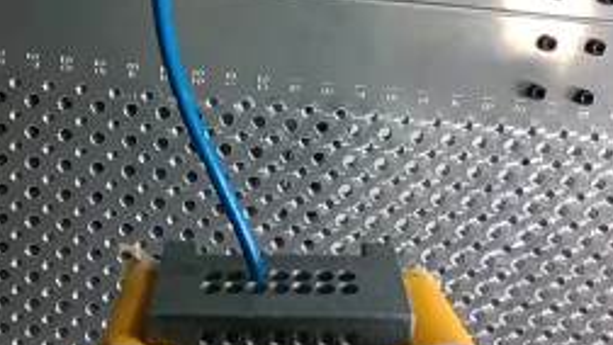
Query: how far away is the spot at pixel (225, 129) from the camera in this shot
(Unit: metres) Number only.
Result: 0.455
Query: What's the distance from my viewpoint to the spot at pixel (57, 66)? (Unit: metres) Number only.
Result: 0.437
Query: How far away from the viewer does the spot at pixel (606, 132) sit? (Unit: metres) Number only.
Result: 0.469
Query: The spot at pixel (468, 317) or the spot at pixel (49, 30), which one's closer?
Result: spot at pixel (49, 30)
